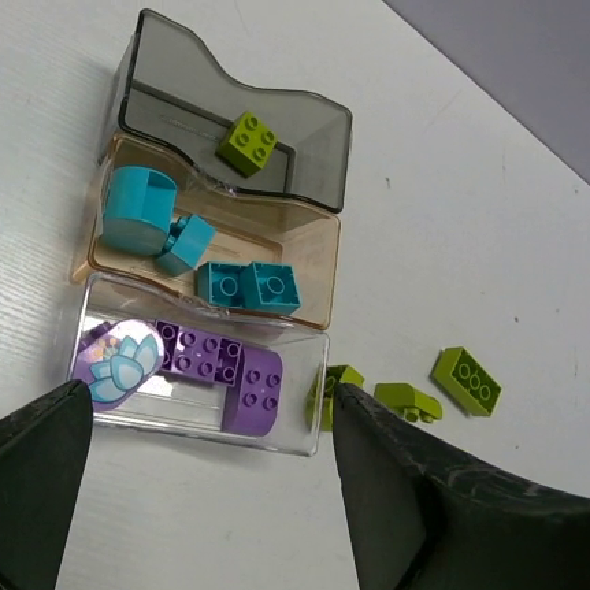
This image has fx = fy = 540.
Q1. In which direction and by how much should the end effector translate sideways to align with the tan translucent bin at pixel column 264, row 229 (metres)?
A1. Right: 0.030 metres

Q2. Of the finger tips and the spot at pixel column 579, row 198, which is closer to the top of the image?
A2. The spot at pixel column 579, row 198

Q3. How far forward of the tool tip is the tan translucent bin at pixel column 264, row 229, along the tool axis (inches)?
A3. 9.0 inches

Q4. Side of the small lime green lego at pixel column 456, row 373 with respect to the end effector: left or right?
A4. Right

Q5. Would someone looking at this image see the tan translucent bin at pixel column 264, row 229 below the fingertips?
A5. No

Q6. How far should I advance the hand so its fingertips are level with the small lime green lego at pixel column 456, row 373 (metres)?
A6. 0.191 metres

